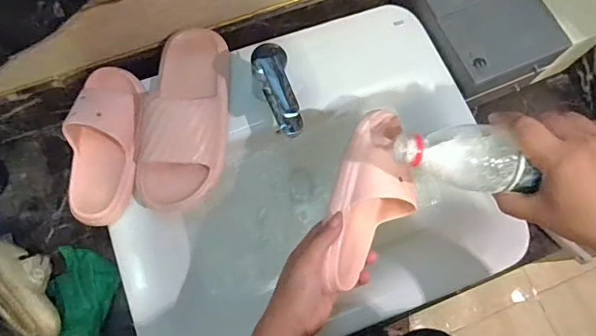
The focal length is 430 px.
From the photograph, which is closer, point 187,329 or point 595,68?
point 187,329

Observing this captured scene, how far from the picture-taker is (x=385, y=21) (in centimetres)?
67.8

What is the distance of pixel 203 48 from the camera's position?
62.5cm

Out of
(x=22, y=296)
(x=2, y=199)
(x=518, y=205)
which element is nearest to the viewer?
(x=518, y=205)

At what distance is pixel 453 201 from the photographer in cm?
63.3

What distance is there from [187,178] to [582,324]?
1.347 m

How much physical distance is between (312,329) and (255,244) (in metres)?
0.205

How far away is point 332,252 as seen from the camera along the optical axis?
445 millimetres

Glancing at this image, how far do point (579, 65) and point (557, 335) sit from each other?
3.097 ft

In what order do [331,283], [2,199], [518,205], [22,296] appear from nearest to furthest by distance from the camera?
[518,205] < [331,283] < [22,296] < [2,199]

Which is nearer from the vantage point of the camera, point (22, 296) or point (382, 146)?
point (382, 146)

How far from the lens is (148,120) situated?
1.788 ft

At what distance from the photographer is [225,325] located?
0.580 meters

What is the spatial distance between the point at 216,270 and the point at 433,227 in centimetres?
32.4

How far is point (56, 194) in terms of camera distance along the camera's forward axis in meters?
0.695

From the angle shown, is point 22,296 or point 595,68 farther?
point 595,68

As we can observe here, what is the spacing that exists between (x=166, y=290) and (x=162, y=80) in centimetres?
29.2

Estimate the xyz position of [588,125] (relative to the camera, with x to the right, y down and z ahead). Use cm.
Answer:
(25.5, -3.8, 37.6)

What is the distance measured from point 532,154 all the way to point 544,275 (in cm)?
119.5

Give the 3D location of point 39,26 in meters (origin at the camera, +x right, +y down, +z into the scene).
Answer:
(-0.286, -0.156, 0.475)

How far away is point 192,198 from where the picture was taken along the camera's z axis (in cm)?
57.3

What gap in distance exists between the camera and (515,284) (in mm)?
1324

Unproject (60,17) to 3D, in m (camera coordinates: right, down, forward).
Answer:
(-0.263, -0.167, 0.474)
